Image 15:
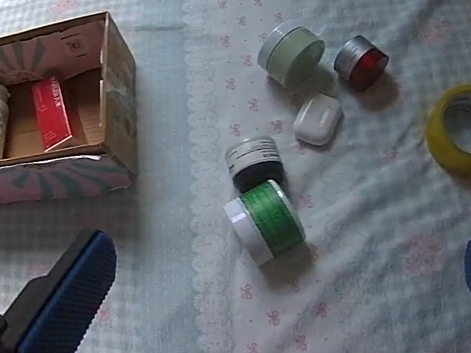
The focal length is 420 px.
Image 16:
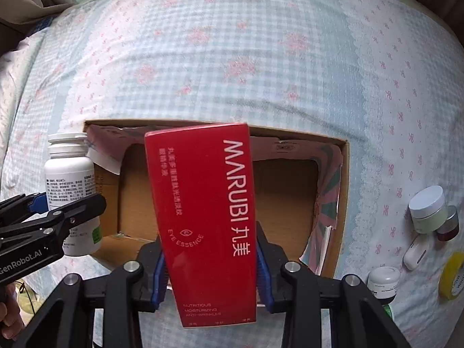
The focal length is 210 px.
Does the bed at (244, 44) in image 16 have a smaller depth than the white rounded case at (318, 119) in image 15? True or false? True
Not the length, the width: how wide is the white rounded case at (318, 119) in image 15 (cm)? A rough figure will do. 5 centimeters
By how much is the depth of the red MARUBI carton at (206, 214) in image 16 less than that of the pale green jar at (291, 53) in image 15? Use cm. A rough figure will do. 36 centimeters
